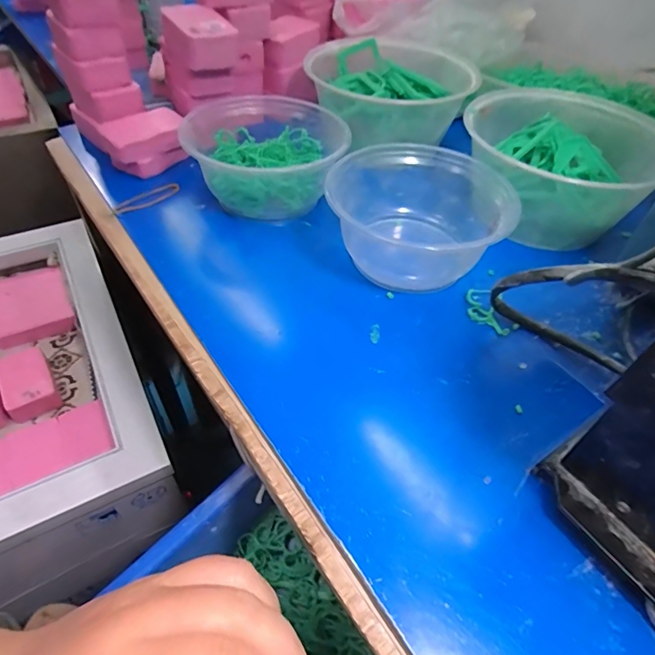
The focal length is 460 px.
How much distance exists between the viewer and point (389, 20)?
510 mm

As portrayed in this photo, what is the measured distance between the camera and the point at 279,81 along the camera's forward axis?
48.5cm

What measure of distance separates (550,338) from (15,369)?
49.4 cm

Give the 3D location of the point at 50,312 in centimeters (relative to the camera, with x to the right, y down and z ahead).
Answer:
(-32.5, -1.8, 53.4)

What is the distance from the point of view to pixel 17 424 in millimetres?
462

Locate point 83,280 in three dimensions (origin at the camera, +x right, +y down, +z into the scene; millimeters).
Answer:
(-294, -57, 550)

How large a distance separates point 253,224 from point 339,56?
223mm

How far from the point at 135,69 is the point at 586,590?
2.350ft

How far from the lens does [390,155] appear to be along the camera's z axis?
1.174 ft

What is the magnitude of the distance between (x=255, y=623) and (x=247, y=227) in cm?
31.3

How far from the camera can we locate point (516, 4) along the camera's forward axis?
1.973ft

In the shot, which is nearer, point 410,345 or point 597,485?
point 597,485

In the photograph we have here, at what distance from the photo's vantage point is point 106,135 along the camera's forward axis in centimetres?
41.8

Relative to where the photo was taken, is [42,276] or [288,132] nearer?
[288,132]

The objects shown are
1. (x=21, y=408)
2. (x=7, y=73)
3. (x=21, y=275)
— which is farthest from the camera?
(x=7, y=73)

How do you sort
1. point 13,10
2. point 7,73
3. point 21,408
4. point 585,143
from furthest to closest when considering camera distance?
point 7,73 > point 13,10 > point 21,408 > point 585,143

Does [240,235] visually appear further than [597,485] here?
Yes

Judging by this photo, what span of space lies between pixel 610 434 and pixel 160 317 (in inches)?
10.60

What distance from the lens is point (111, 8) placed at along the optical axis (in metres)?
0.381

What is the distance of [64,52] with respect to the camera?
399 millimetres

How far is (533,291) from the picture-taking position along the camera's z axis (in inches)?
13.57

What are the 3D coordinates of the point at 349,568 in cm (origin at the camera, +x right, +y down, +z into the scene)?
(1.0, 11.2, 21.3)

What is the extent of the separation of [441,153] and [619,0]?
580 mm
